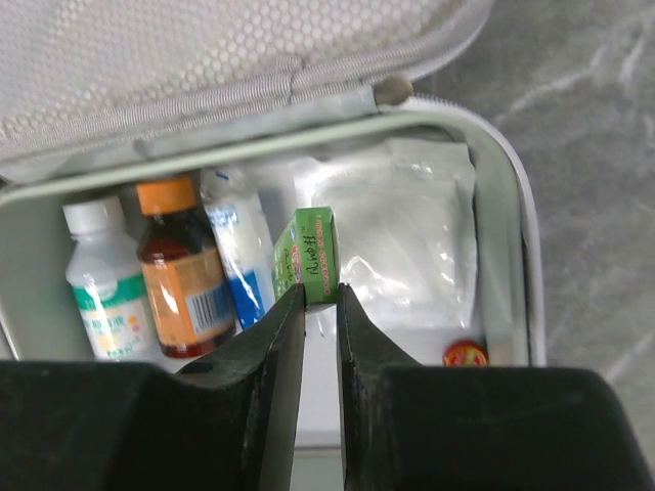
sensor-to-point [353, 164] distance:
21.5 cm
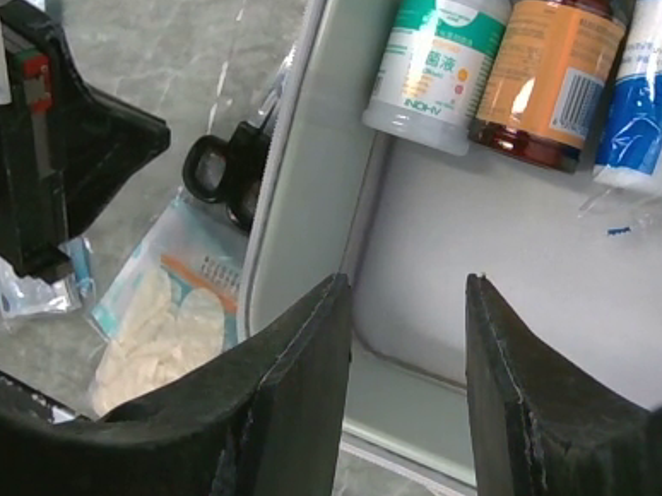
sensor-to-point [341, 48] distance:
24.9 cm
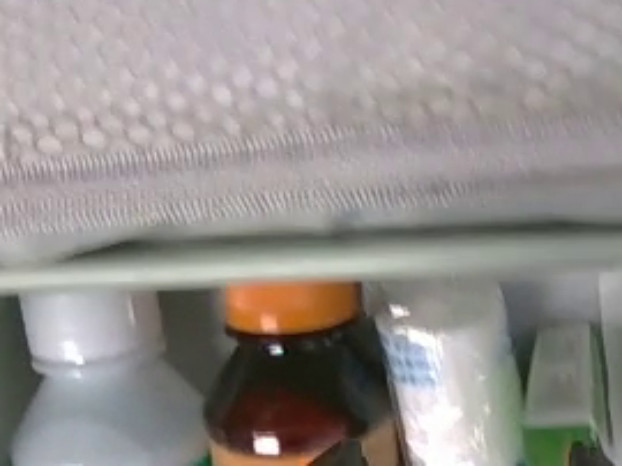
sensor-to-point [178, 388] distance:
21.9 cm
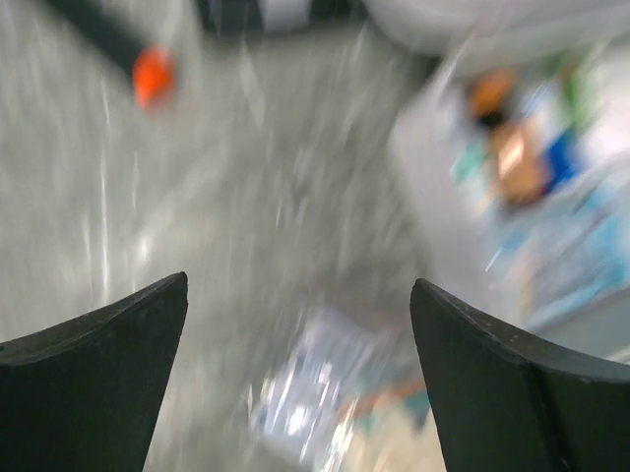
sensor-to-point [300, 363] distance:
28.7 cm
